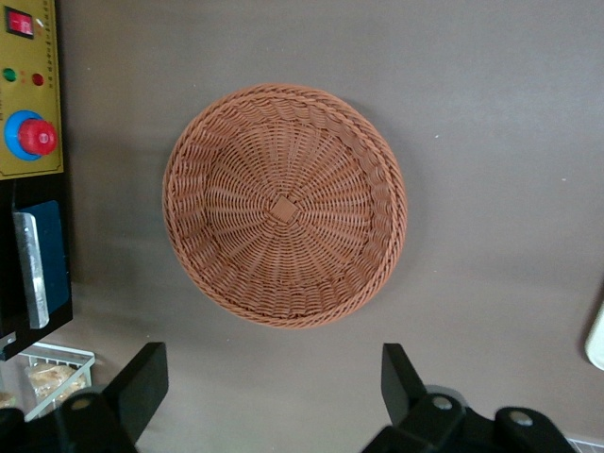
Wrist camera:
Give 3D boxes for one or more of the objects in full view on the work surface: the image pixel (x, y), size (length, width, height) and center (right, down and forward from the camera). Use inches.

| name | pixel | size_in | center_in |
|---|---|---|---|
| brown wicker basket | [284, 205] | [11.1, 11.0, 2.3] | [-0.9, -0.7, 17.8] |

